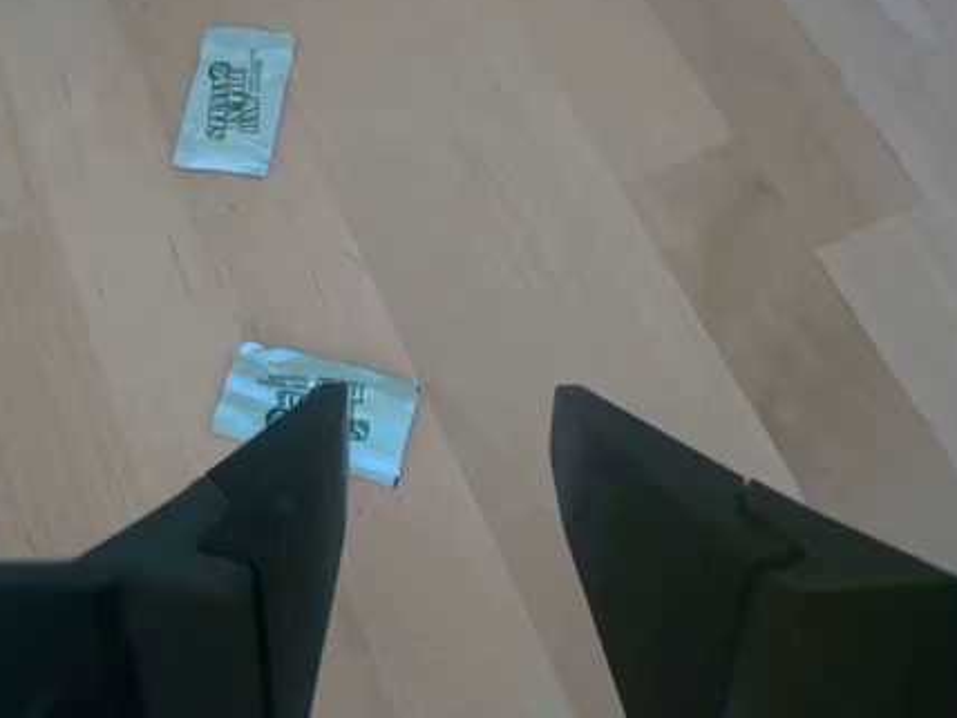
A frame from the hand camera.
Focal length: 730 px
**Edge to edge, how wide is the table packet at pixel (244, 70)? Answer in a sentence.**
A grasp on the table packet at pixel (244, 70) requires a jaw opening of about 35mm.

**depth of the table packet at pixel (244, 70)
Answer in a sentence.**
The distance from the camera to the table packet at pixel (244, 70) comes out to 272mm.

